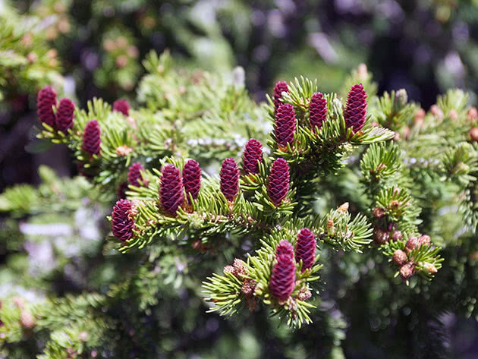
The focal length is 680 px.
- nearest to cam (point [148, 294]|the young cone at pixel [171, 189]): The young cone at pixel [171, 189].
- straight-line distance the young cone at pixel [171, 189] to point [418, 266]: 147mm.
- point [418, 266] range from camera: 387mm.
- sensor-to-point [288, 280] distance: 342mm.
- camera-to-point [284, 223] distance: 388mm.
- estimated 3D distance, point [284, 223] to point [148, 294]: 146mm.
